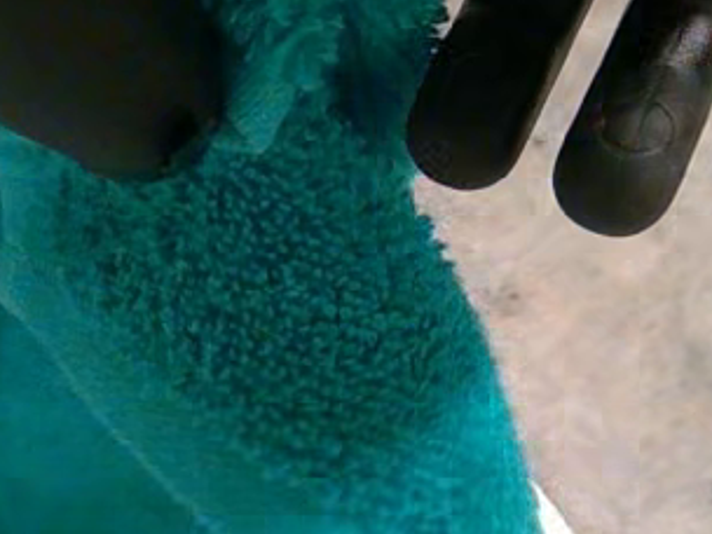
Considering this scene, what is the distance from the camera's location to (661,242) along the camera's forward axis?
65.4cm

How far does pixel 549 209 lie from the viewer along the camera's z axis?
688mm

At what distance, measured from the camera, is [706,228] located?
2.096 feet

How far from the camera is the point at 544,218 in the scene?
27.23 inches

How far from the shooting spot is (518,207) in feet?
2.293

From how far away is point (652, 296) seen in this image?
0.662 meters

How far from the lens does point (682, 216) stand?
0.645 m

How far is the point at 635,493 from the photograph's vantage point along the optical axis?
687 millimetres

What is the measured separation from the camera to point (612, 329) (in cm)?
67.8
